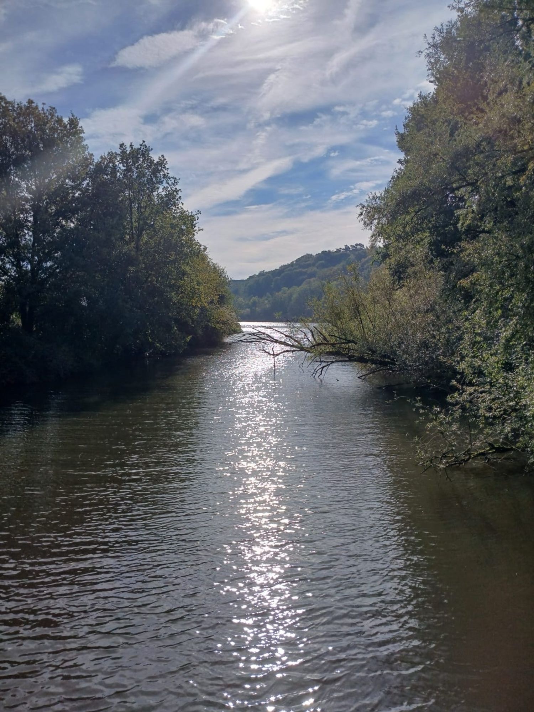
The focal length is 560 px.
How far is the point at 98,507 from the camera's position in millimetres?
11680

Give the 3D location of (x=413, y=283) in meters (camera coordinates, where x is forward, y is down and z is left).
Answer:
(24.53, -3.17, -6.40)

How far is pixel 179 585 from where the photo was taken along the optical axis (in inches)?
328

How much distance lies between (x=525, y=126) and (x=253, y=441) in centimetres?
1096

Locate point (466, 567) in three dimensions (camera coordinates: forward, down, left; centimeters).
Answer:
(875, 330, -312)

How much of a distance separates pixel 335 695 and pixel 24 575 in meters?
5.23

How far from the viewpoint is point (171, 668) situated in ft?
21.0

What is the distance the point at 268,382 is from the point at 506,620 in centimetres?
2438

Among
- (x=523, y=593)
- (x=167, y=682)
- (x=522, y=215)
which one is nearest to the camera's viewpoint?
(x=167, y=682)

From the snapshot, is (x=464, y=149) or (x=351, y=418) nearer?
(x=464, y=149)

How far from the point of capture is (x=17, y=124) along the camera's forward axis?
114 feet

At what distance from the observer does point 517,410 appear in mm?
12539

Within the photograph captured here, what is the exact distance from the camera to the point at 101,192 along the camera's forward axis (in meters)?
38.9

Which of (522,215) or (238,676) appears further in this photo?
(522,215)

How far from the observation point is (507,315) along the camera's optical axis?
1167cm

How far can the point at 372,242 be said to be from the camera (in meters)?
21.0

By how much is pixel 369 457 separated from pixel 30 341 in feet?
78.7

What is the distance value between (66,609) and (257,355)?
141ft

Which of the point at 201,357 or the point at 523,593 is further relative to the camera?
the point at 201,357

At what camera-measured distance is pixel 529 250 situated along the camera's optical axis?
1007cm

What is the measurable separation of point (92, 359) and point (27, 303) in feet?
18.3

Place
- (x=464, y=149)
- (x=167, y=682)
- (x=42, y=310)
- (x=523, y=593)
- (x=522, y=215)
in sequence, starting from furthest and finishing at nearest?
1. (x=42, y=310)
2. (x=464, y=149)
3. (x=522, y=215)
4. (x=523, y=593)
5. (x=167, y=682)

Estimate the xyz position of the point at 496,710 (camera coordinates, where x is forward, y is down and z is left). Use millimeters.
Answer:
(5656, 3574, -2308)
